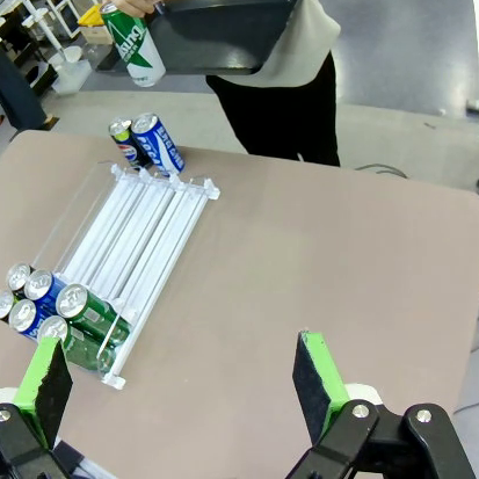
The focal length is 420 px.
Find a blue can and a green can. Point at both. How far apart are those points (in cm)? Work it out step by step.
Blue can: pixel (147, 128), depth ≈ 73.3 cm
Green can: pixel (80, 346), depth ≈ 55.3 cm
Difference across the image ≈ 34.3 cm
Depth difference = 73.3 − 55.3 = 18.0 cm
Total distance = √(difference across the image² + depth difference²) = √(34.3² + 18.0²) = 38.7 cm
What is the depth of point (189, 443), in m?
0.527
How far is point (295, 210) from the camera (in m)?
0.674
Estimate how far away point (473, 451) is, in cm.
99.5
